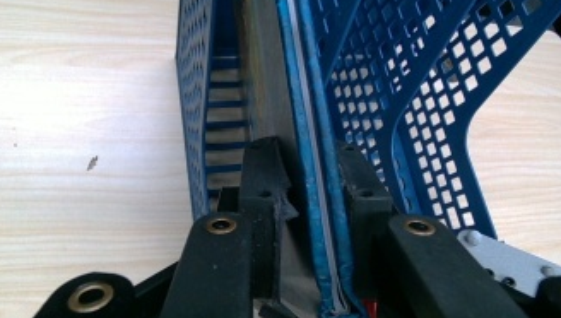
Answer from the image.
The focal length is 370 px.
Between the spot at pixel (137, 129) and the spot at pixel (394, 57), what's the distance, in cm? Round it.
25 cm
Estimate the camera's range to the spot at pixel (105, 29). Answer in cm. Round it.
38 cm
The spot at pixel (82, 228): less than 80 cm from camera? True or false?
true
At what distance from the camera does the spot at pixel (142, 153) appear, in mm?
356 mm
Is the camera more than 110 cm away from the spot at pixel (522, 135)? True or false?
false
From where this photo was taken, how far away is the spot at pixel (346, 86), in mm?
388 mm
